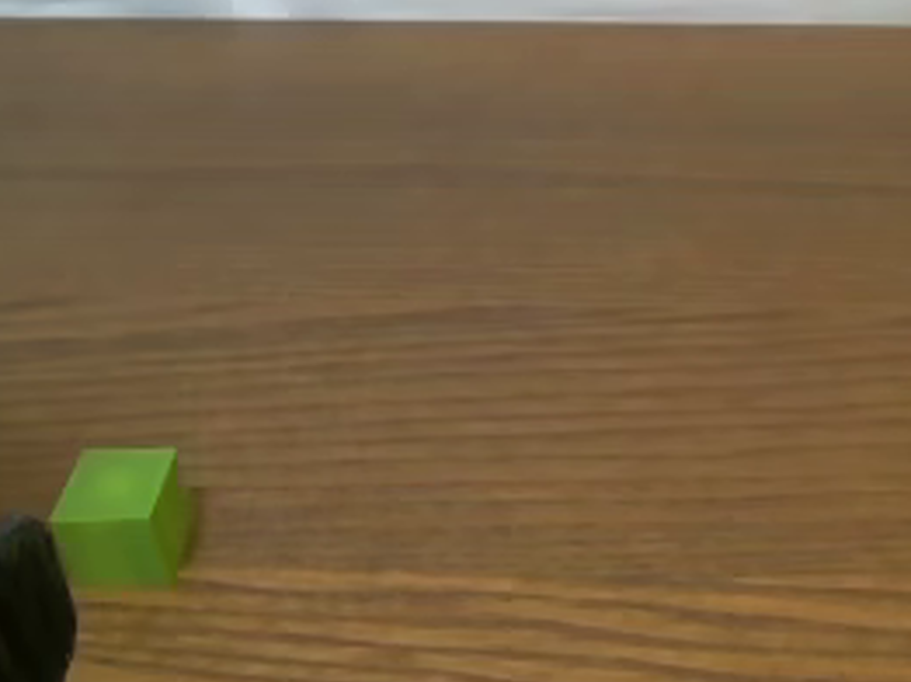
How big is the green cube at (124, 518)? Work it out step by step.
Actual span ≈ 3.5 cm
Edges: (53, 518), (192, 518)
Span in the image = 192 − 53 = 139 px
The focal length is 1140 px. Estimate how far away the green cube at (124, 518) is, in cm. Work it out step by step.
Depth = focal length × actual span / span in the image = 1140 × 3.5 / 139 = 28.7 cm
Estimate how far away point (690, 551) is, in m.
0.32
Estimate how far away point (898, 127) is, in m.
0.52
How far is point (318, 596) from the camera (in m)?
0.30
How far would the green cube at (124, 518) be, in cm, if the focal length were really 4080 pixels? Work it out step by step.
Depth = focal length × actual span / span in the image = 4080 × 3.5 / 139 = 102.7 cm
